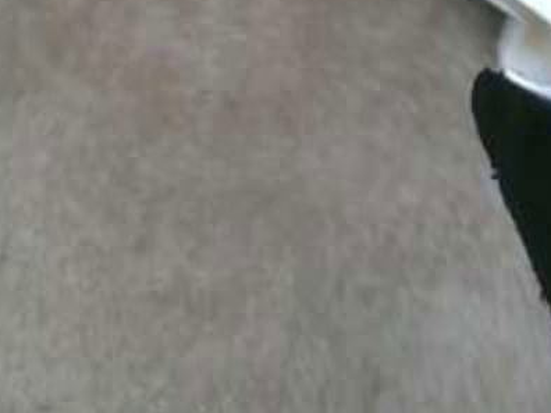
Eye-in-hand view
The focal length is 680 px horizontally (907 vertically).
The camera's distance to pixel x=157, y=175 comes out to 25 cm.
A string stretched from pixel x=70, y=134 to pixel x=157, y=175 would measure 3 cm.
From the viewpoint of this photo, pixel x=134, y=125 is 25 cm away.
